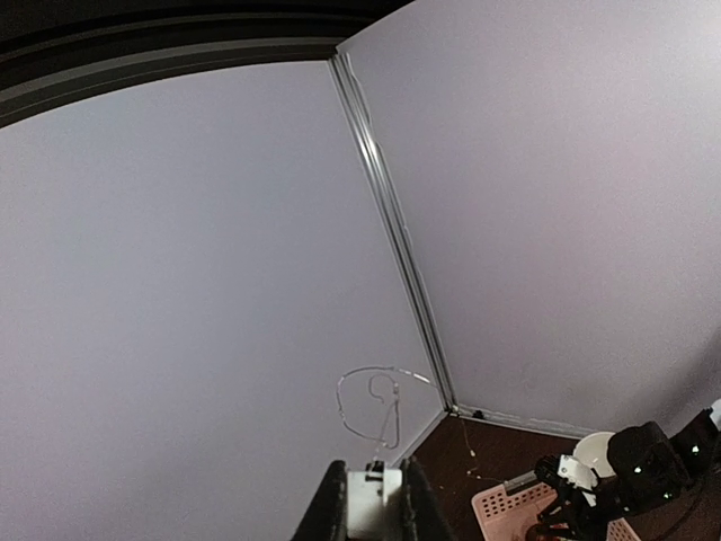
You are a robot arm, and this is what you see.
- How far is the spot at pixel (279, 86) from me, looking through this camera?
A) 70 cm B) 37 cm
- A
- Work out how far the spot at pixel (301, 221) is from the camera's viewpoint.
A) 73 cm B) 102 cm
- A
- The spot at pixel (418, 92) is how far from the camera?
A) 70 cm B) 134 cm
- A
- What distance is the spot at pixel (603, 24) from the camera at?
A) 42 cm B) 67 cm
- A
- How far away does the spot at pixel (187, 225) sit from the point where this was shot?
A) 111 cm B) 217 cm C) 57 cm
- C
